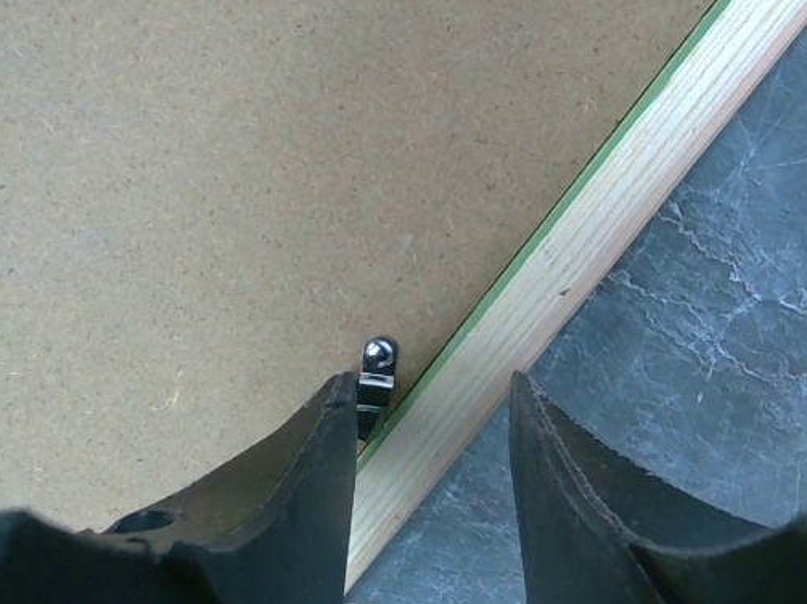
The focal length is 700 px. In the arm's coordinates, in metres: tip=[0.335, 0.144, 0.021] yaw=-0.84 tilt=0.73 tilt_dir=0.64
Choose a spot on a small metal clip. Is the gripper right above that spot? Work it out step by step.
Small metal clip: at (380, 352)
Going straight down, the gripper lands at: (434, 386)
Offset right in the image ≈ -0.012 m
Offset up in the image ≈ 0.006 m
Image right, in the arm's axes = (cos(yaw), sin(yaw)) = (cos(-0.84), sin(-0.84)) = (0.667, -0.745)
Image up, in the arm's axes = (-sin(yaw), cos(yaw)) = (0.745, 0.667)
Move = offset right * image right + offset up * image up = -0.012 * (0.667, -0.745) + 0.006 * (0.745, 0.667) = (-0.004, 0.013) m
New position = tip + move = (0.335, 0.144) + (-0.004, 0.013) = (0.331, 0.157) m
Length of the move = sqrt((-0.004)^2 + 0.013^2) = 0.014 m
Lined up (within 0.02 m)? 0.014 < 0.02, so yes
